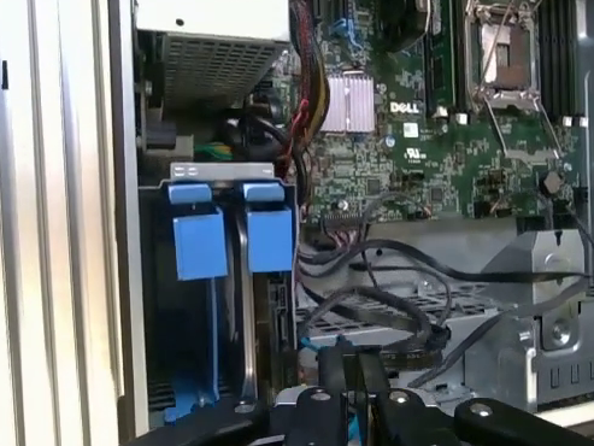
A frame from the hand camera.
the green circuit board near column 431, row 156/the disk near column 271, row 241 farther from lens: green circuit board
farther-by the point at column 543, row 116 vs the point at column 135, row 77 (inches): 8.4
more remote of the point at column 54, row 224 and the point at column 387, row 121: point at column 387, row 121
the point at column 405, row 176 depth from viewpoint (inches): 14.9
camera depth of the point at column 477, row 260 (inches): 16.6
